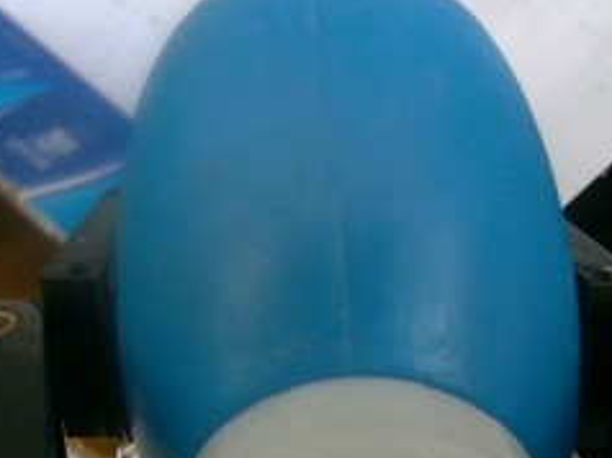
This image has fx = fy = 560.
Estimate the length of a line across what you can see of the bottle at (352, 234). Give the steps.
Actual span ≈ 6.1 cm
Opposite edges: (117, 234), (567, 234)
Span in the image = 567 − 117 = 450 px
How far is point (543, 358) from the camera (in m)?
0.067
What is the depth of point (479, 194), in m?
0.069
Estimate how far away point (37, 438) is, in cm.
5.5
